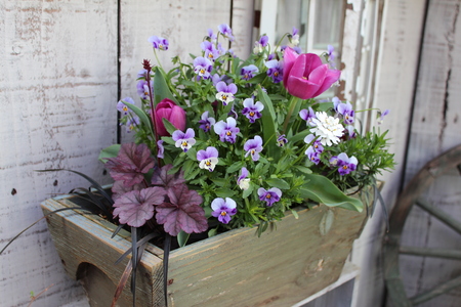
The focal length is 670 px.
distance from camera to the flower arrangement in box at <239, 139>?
97.1cm
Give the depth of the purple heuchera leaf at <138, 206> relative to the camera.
87.2cm
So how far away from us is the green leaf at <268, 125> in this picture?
94.0cm
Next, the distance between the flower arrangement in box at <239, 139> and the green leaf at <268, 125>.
5.5cm
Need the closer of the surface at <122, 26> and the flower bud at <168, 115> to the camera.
the flower bud at <168, 115>
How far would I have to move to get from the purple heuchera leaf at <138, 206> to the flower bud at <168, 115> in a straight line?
13.3cm
